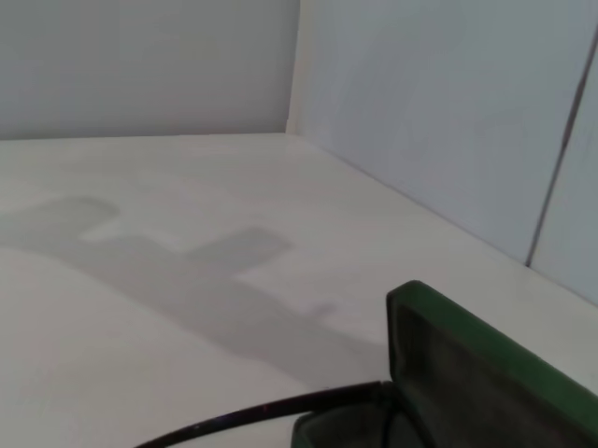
Where in the image can you see a pale wall? If something is missing from the image, reply N/A.
Answer:
[449, 113]
